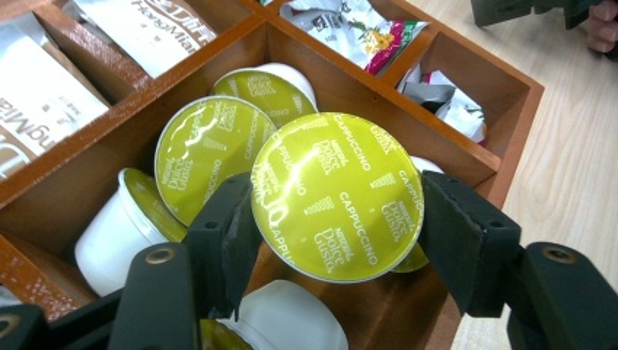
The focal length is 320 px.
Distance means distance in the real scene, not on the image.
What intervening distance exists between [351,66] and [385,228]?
8.2 centimetres

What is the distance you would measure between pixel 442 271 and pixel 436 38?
132mm

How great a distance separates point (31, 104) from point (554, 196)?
0.27 meters

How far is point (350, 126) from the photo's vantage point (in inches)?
3.61

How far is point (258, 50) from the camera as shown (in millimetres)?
148

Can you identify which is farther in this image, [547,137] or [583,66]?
[583,66]

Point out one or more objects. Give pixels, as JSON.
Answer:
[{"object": "yellow-green-lidded cappuccino capsule", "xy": [335, 197]}]

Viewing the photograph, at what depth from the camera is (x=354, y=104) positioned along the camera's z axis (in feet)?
0.48

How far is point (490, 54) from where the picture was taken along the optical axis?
161 mm

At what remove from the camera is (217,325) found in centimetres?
7.2

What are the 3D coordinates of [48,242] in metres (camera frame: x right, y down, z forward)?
(-0.087, 0.023, 0.105)

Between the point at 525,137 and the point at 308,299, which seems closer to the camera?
the point at 308,299

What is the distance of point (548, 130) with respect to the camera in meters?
0.22

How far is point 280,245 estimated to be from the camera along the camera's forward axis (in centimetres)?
8.6

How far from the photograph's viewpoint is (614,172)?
0.21 metres

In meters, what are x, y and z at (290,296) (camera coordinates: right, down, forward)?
(-0.006, 0.038, 0.099)

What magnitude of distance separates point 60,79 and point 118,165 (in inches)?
1.73

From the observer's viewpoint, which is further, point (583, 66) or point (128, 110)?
point (583, 66)
